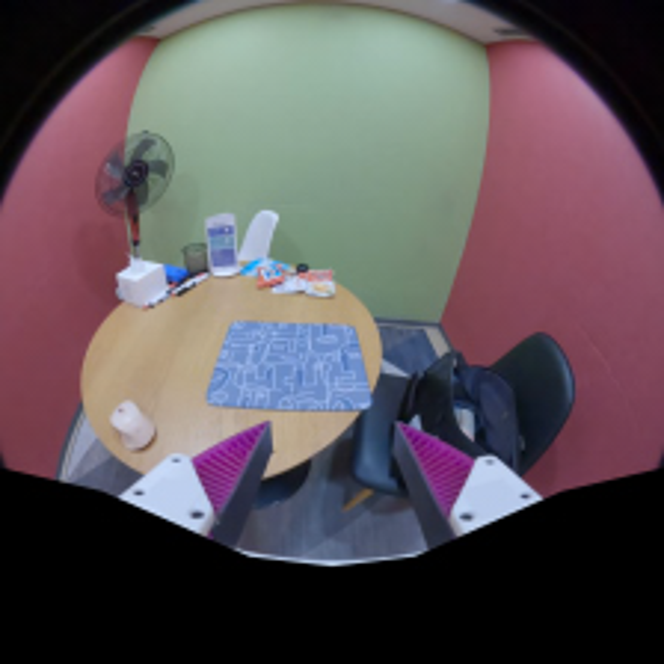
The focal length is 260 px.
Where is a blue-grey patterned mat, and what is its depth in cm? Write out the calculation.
Position in the image: (291, 366)
Opposite edges: (218, 364), (363, 369)
Apparent size = √((363 − 218)² + (369 − 364)²) = 145 px
True size ≈ 29.6 cm
Depth = focal length × true size / apparent size = 260 × 29.6 / 145 = 53.1 cm
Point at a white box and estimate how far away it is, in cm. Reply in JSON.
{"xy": [140, 283], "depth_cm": 57.7}
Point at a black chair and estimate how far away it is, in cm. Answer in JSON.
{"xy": [546, 389], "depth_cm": 50.8}
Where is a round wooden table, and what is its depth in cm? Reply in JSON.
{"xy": [149, 372], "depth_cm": 44.1}
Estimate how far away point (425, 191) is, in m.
1.35
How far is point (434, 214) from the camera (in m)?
1.44
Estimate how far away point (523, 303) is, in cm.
103.2
